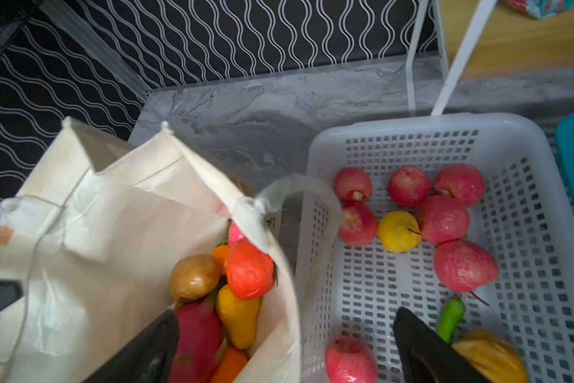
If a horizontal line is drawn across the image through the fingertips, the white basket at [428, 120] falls above it.
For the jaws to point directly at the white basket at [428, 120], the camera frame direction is up.
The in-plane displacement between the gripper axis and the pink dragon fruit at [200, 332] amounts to 0.105 m left and 0.180 m down.
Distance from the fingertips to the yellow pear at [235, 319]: 0.248 m.
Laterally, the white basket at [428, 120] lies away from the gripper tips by 0.188 m right.
